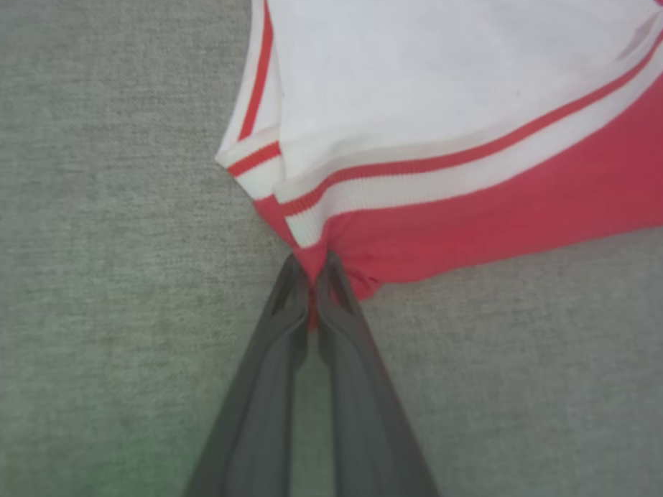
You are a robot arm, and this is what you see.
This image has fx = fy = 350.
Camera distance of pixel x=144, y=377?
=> 92 mm
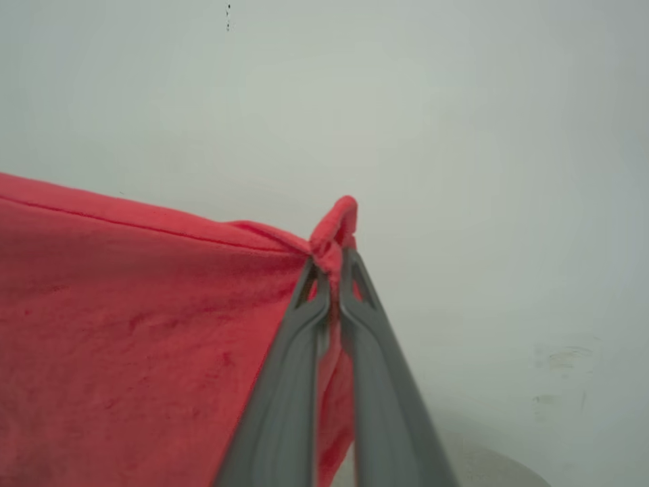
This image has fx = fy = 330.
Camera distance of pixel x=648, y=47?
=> 361 mm
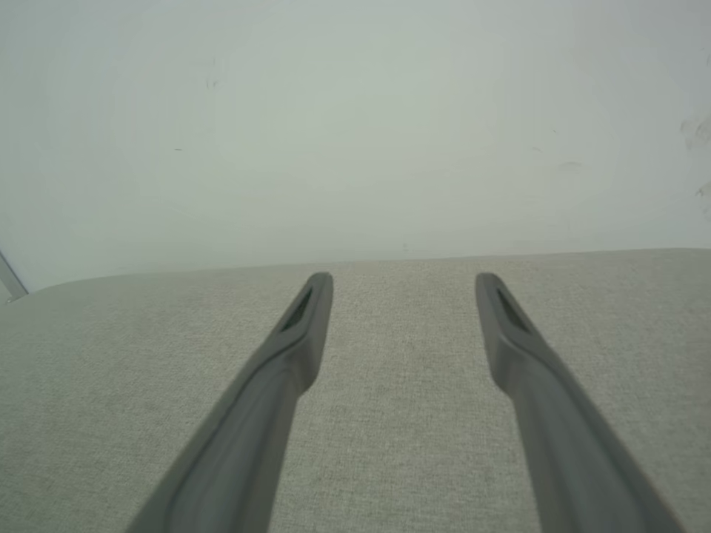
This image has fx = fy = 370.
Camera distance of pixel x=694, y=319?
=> 273 mm
